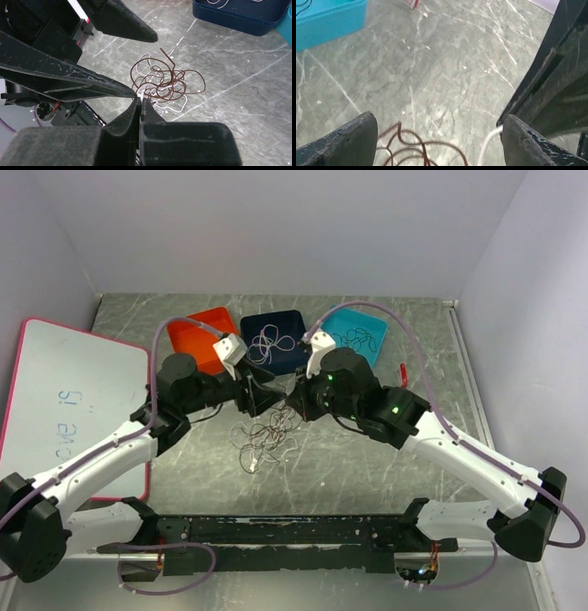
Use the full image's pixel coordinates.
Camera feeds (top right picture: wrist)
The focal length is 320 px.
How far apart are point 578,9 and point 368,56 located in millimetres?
385

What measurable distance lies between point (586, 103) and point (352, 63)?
1.215 feet

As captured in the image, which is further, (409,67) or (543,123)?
(409,67)

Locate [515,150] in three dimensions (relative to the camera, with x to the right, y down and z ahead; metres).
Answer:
(0.028, 0.025, 0.118)

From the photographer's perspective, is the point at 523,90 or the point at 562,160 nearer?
the point at 562,160

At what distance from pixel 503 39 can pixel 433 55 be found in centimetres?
14.5

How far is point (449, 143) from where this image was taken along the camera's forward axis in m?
0.43

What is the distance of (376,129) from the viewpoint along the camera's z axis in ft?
0.49

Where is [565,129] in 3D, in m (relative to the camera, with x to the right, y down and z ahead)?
(0.060, 0.022, 0.153)

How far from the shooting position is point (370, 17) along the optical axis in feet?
1.71

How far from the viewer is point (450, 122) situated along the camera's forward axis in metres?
0.45

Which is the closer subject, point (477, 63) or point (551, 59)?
point (551, 59)

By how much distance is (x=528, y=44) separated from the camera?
1.940 feet

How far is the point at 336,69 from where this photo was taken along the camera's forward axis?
17.68 inches

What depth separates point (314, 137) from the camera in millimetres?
386

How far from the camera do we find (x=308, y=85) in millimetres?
424

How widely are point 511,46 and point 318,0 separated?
33.2 centimetres
